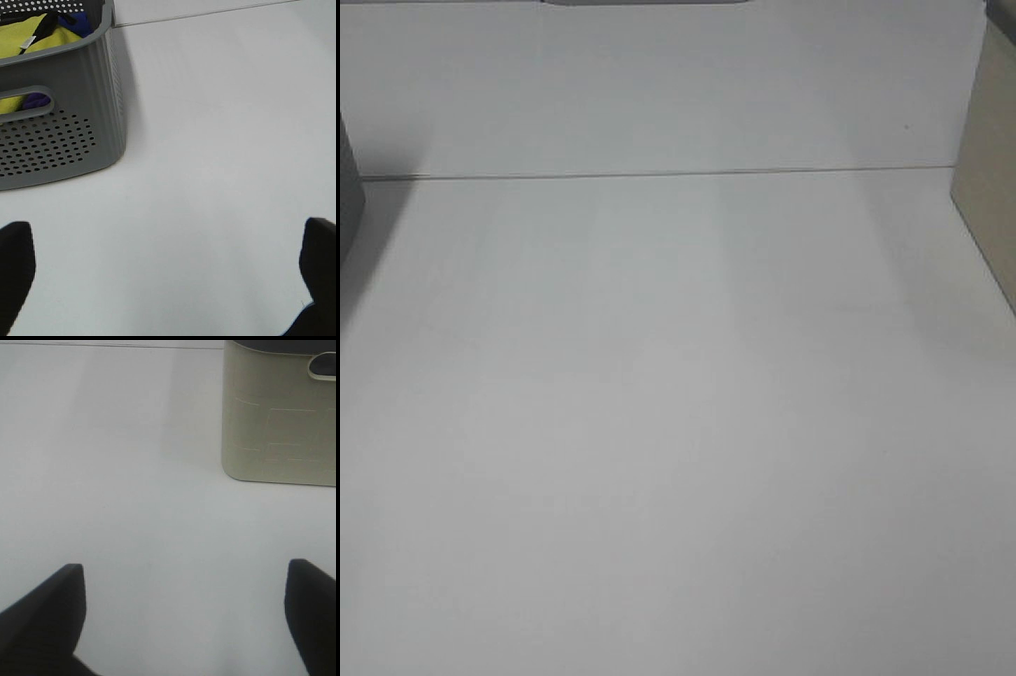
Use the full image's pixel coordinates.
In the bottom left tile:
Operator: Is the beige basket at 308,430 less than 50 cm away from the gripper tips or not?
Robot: yes
